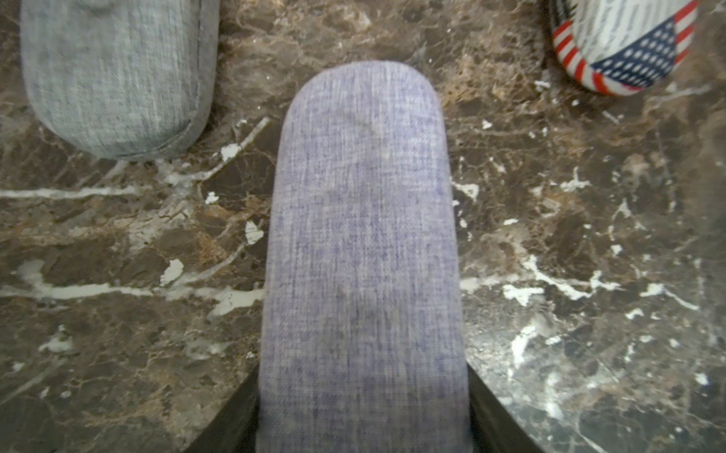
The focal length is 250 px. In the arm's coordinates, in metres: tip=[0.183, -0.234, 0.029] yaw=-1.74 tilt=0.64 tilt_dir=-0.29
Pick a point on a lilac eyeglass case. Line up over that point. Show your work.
Lilac eyeglass case: at (362, 234)
Spot straight below the gripper: (360, 369)
Gap right in the image ≈ -0.002 m
Gap up in the image ≈ 0.043 m
Image right, in the arm's axes = (cos(yaw), sin(yaw)) = (cos(-1.74), sin(-1.74)) = (-0.168, -0.986)
Image up, in the arm's axes = (-sin(yaw), cos(yaw)) = (0.986, -0.168)
Move = gap right * image right + gap up * image up = -0.002 * (-0.168, -0.986) + 0.043 * (0.986, -0.168) = (0.043, -0.005) m
Goal = tip + move = (0.183, -0.234) + (0.043, -0.005) = (0.226, -0.239) m
Length of the move = sqrt(0.043^2 + (-0.005)^2) = 0.043 m
Lined up already (within 0.02 m)? 0.043 >= 0.02, so no
